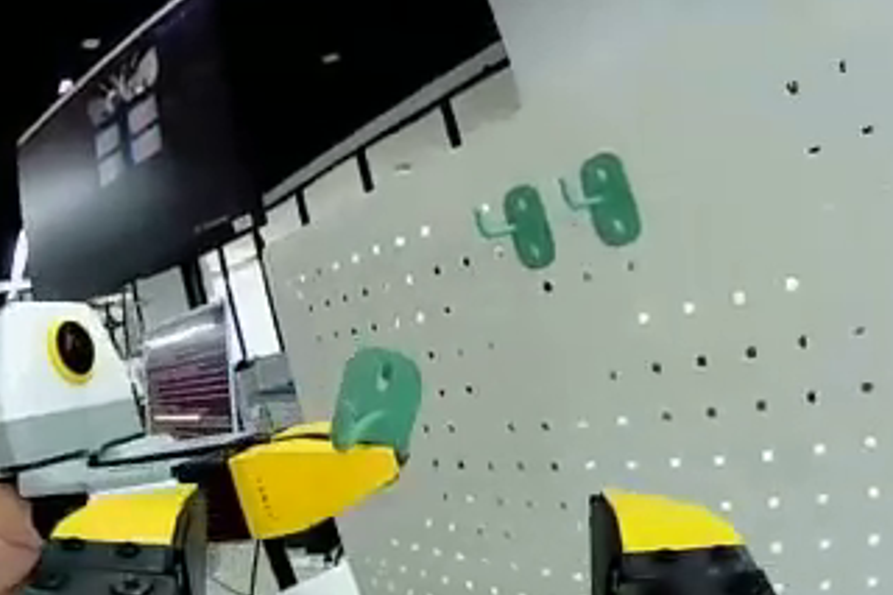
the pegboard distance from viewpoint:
7.2 inches.
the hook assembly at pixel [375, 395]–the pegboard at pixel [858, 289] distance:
7.7 inches.
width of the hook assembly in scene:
1.0 inches.
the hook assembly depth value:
6.9 inches.
